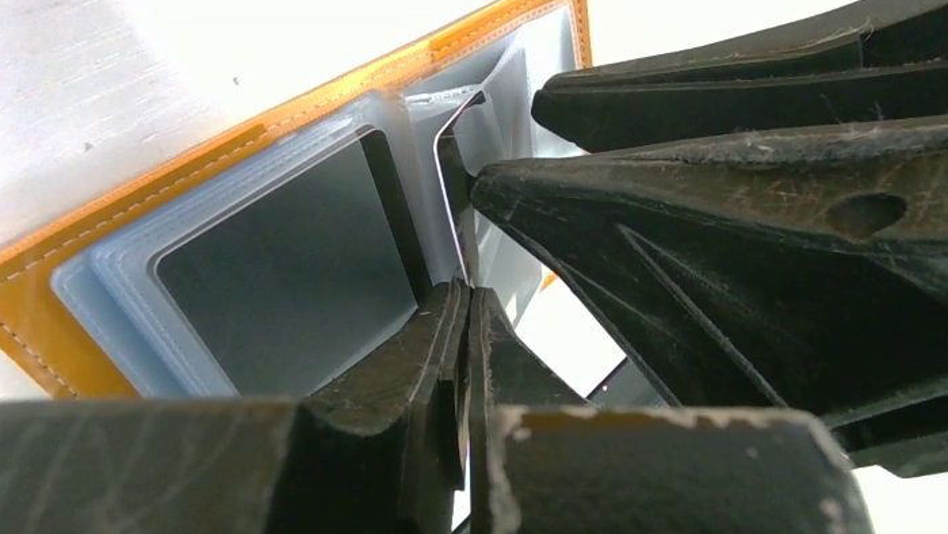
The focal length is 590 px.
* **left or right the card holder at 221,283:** left
